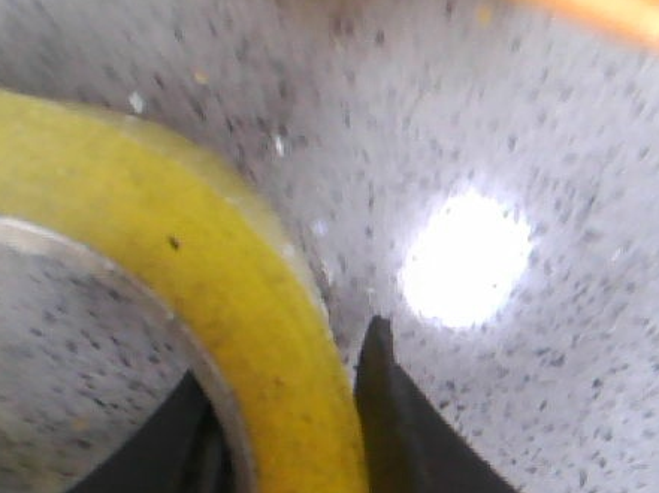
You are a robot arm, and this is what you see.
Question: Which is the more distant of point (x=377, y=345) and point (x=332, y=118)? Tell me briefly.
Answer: The farther one is point (x=332, y=118).

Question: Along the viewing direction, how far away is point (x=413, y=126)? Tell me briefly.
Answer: Point (x=413, y=126) sits about 168 mm away.

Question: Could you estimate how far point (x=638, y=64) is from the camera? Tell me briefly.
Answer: 167 mm.

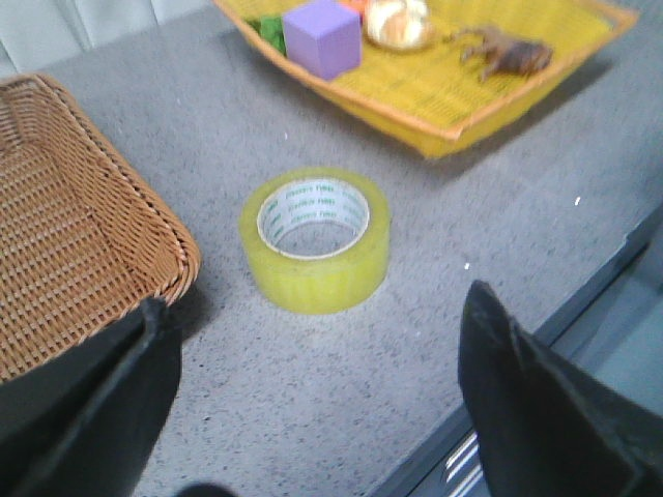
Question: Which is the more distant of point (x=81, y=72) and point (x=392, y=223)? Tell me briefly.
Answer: The farther one is point (x=81, y=72).

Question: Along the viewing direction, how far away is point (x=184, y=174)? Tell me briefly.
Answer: Point (x=184, y=174) sits about 482 mm away.

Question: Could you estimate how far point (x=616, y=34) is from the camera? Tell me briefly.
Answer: 485 mm.

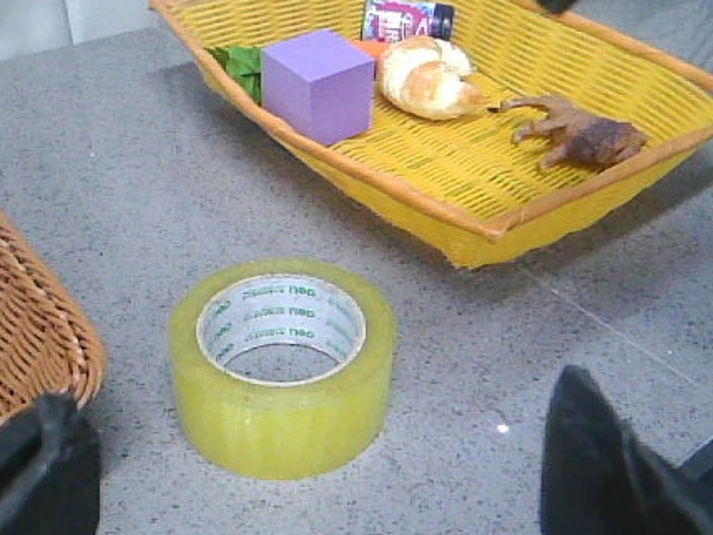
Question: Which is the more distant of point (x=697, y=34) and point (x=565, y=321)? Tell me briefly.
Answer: The farther one is point (x=697, y=34).

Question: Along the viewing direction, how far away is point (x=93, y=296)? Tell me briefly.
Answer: Point (x=93, y=296) sits about 477 mm away.

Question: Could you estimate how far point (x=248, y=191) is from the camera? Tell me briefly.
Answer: 574 mm.

